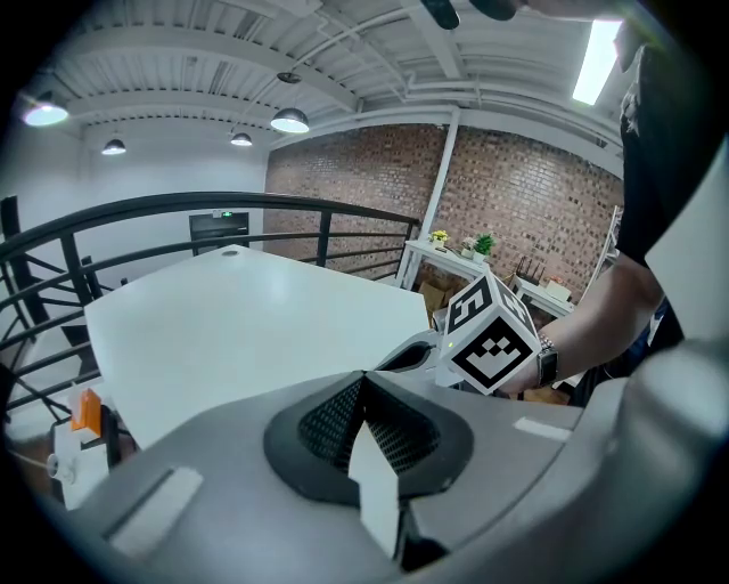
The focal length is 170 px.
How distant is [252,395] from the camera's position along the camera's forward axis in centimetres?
18.5

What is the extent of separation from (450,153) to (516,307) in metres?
2.618

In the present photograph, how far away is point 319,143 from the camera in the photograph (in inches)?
122.58

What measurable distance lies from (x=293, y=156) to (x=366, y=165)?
2.614 metres

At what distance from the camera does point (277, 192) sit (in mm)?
4464

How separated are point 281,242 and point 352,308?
202.85 inches

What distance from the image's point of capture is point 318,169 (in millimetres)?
3297

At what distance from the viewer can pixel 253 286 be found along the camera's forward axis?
40.8 centimetres

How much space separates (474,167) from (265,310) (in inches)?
104.30

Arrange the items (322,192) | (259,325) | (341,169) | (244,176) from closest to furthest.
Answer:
1. (259,325)
2. (341,169)
3. (322,192)
4. (244,176)

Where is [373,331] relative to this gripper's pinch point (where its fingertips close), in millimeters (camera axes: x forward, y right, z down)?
(253, 9, 39)

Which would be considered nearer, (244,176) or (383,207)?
(383,207)

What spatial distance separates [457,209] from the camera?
2004 millimetres

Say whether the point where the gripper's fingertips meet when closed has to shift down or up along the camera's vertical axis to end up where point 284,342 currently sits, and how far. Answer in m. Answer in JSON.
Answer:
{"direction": "down", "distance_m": 0.043}

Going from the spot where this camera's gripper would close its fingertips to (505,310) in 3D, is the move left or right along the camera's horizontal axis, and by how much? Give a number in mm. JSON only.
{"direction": "right", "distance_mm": 88}

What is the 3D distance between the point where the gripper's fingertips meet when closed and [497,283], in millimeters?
125

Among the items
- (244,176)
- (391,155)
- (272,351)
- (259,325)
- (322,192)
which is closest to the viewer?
(272,351)

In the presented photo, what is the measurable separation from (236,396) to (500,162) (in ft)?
9.305

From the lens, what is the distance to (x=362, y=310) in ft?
1.390

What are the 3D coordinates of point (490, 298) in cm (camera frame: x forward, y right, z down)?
(11.6, 9.6, 0.8)

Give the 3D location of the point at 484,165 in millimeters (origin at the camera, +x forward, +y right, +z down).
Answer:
(1635, 1503, -1543)

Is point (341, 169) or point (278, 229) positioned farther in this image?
point (278, 229)

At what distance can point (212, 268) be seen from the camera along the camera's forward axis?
1.428ft

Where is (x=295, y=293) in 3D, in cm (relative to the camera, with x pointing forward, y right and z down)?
(42.6, -17.9, 1.4)

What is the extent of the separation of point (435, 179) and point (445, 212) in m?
0.497

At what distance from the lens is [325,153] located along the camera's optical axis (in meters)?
3.087

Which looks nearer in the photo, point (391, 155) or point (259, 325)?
point (259, 325)
